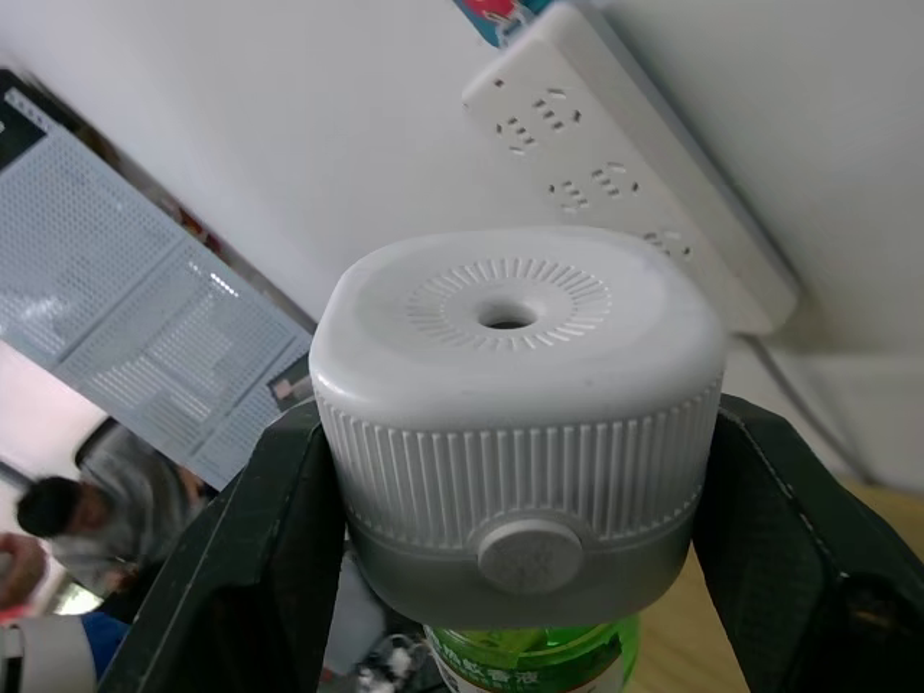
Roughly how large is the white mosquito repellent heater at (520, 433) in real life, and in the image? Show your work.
Actual size ≈ 6.4 cm
Edges: (512, 230), (529, 625)
Size in pixels = √((529 - 512)² + (625 - 230)²) = 395 px
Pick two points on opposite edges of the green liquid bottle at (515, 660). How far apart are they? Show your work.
Actual size ≈ 3.5 cm
Edges: (439, 665), (635, 654)
Size in pixels = √((635 - 439)² + (665 - 654)²) = 196 px
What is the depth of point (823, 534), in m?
0.060
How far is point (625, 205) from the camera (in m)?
0.264
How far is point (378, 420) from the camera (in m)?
0.065
